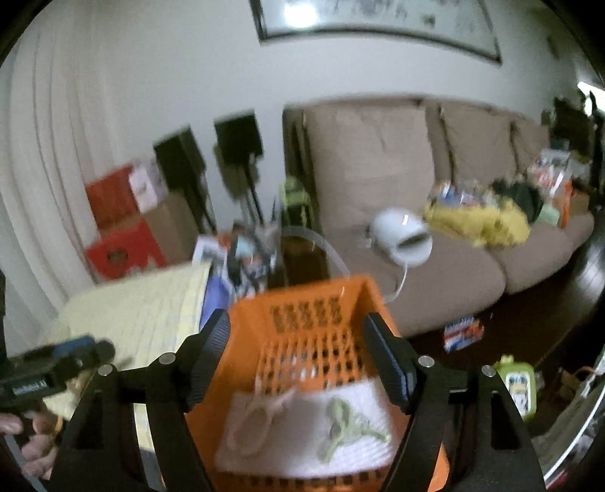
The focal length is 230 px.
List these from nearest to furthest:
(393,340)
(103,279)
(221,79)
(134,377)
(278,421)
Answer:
1. (134,377)
2. (393,340)
3. (278,421)
4. (103,279)
5. (221,79)

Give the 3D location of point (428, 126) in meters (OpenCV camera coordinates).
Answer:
(0.602, -0.567, 0.824)

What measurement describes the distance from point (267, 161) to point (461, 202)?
35.32 inches

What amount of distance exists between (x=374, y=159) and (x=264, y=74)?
668 millimetres

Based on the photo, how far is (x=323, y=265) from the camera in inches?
20.92

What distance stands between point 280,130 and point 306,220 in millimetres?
717

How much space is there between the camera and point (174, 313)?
363 millimetres

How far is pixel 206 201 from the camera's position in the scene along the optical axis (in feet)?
3.83

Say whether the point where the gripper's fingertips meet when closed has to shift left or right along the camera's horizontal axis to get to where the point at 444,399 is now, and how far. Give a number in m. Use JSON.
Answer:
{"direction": "right", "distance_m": 0.046}

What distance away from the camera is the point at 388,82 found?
2.959 ft

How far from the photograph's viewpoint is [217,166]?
1.08 metres

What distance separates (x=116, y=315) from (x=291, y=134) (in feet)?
3.22

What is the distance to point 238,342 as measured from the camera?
1.085 feet

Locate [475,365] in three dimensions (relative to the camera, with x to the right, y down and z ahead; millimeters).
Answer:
(682, 438, 612)

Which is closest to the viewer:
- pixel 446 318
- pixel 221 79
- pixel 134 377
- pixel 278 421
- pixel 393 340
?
pixel 134 377

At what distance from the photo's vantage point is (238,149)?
0.88 meters

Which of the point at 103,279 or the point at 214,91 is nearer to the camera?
the point at 103,279

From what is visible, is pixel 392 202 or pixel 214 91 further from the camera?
pixel 214 91

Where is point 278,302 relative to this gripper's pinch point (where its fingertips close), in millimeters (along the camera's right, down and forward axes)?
(-33, 51, 258)

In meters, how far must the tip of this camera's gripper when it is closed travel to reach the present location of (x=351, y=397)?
0.18

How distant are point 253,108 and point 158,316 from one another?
1.00 m

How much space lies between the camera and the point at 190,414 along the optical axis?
17.8 cm

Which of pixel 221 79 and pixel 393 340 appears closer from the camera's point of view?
pixel 393 340

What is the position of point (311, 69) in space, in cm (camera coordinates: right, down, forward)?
(6.8, -87.3, 86.7)

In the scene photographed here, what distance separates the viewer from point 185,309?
14.43 inches

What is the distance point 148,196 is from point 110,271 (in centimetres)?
35.1

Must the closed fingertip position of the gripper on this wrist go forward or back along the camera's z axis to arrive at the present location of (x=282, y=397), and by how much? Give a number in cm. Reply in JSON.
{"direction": "forward", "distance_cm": 11.0}
